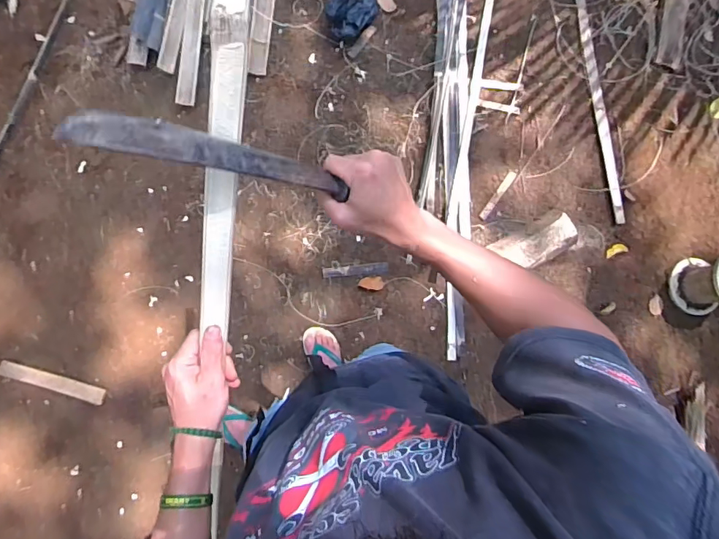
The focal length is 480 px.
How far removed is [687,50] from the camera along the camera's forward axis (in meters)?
1.758

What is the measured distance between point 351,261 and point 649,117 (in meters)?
1.162

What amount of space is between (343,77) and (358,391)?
1.329 meters

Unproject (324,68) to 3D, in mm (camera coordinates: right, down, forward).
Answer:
(-121, -683, 1629)

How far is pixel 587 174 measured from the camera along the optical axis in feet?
5.433

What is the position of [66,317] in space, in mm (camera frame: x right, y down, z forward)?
(-912, 149, 1491)

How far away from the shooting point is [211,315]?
1.728 feet

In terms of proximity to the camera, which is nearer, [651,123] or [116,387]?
[116,387]

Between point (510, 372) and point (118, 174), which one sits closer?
point (510, 372)

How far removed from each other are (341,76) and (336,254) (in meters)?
0.615

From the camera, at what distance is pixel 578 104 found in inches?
66.64

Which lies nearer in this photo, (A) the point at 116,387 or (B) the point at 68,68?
(A) the point at 116,387

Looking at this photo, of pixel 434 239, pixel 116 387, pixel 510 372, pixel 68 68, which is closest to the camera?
pixel 510 372

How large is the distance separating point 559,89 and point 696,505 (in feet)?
5.677

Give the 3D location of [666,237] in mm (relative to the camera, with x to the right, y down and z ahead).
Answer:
(1022, -106, 1605)

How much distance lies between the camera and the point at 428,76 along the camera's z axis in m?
1.639

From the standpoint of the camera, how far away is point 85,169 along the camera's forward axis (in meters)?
1.544

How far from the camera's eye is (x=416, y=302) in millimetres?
1550

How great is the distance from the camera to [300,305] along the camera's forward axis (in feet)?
4.999

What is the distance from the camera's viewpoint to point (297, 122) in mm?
1581

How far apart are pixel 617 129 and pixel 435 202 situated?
0.704 meters

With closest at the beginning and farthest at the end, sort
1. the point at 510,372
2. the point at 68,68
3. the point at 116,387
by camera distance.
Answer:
the point at 510,372, the point at 116,387, the point at 68,68

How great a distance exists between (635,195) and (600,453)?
1645 millimetres
